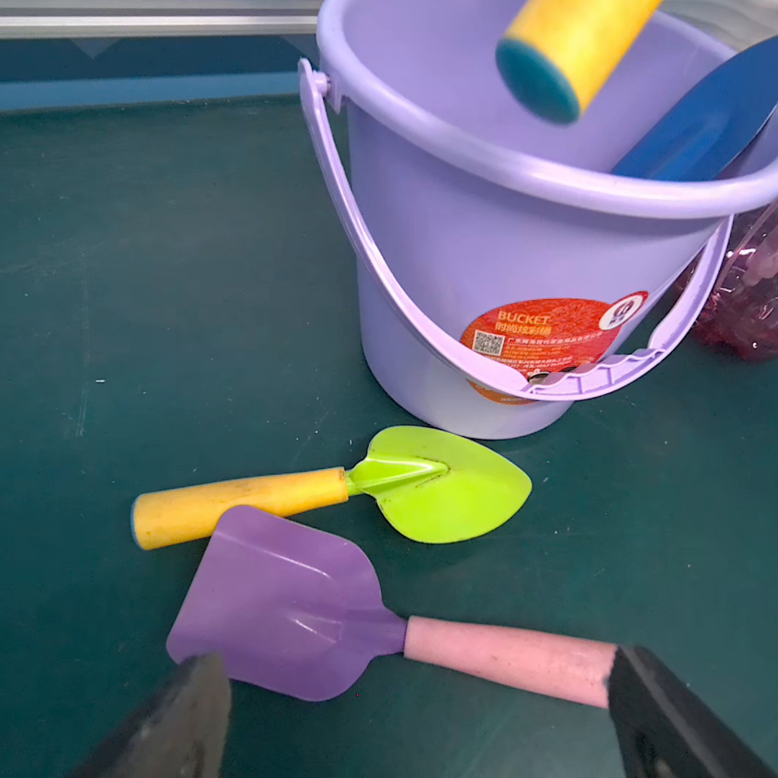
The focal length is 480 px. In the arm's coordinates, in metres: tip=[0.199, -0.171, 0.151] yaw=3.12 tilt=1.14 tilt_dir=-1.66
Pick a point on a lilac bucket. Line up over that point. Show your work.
Lilac bucket: at (522, 252)
Spot straight below the gripper: (370, 727)
Offset right in the image ~ 0.036 m
Offset up in the image ~ 0.119 m
Image right, in the arm's axes = (cos(yaw), sin(yaw)) = (cos(3.12), sin(3.12)) = (-1.000, 0.022)
Image up, in the arm's axes = (-sin(yaw), cos(yaw)) = (-0.022, -1.000)
Move = offset right * image right + offset up * image up = 0.036 * (-1.000, 0.022) + 0.119 * (-0.022, -1.000) = (-0.039, -0.118) m
Goal = tip + move = (0.199, -0.171) + (-0.039, -0.118) = (0.160, -0.289) m
Length of the move = sqrt((-0.039)**2 + (-0.118)**2) = 0.124 m
Lined up already (within 0.02 m)? 0.124 >= 0.02, so no
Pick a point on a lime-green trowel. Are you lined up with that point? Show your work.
Lime-green trowel: at (445, 488)
Spot straight below the gripper: (370, 727)
Offset right in the image ~ 0.032 m
Offset up in the image ~ 0.095 m
Image right, in the arm's axes = (cos(yaw), sin(yaw)) = (cos(3.12), sin(3.12)) = (-1.000, 0.022)
Image up, in the arm's axes = (-sin(yaw), cos(yaw)) = (-0.022, -1.000)
Move = offset right * image right + offset up * image up = 0.032 * (-1.000, 0.022) + 0.095 * (-0.022, -1.000) = (-0.034, -0.094) m
Goal = tip + move = (0.199, -0.171) + (-0.034, -0.094) = (0.165, -0.265) m
Length of the move = sqrt((-0.034)**2 + (-0.094)**2) = 0.100 m
Lined up (within 0.02 m)? 0.100 >= 0.02, so no
